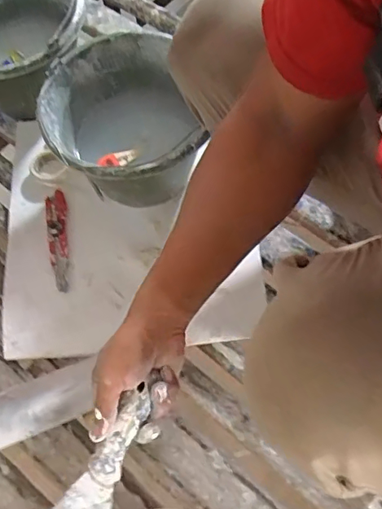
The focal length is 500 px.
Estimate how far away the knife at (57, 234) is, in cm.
77.9
